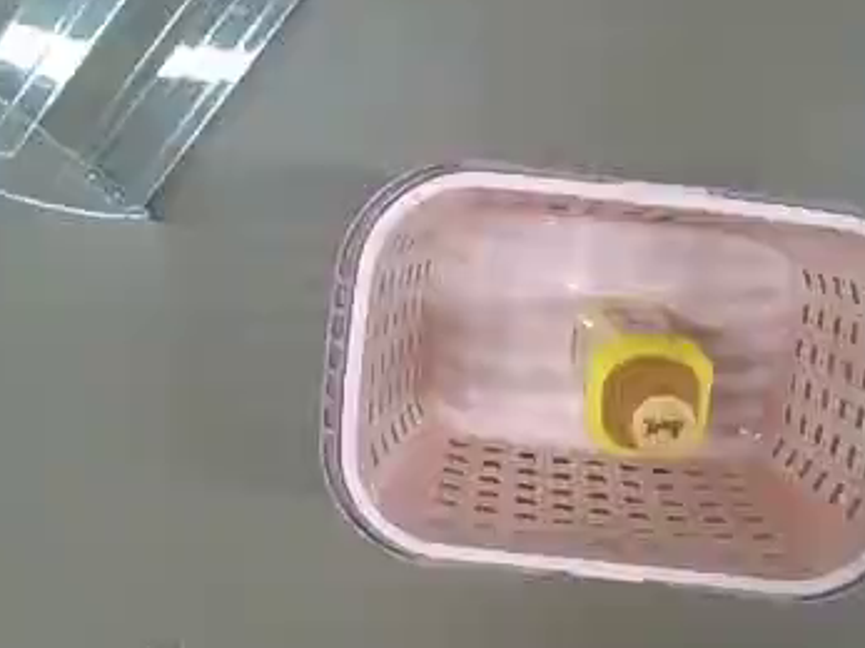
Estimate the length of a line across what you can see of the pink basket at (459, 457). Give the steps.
True span ≈ 19.7 cm
Edge pixels: (616, 576), (656, 184)
Span in pixels = √((656 - 616)² + (576 - 184)²) = 394 px
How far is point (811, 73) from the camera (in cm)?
61.2
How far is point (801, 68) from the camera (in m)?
0.612
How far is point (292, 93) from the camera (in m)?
0.613
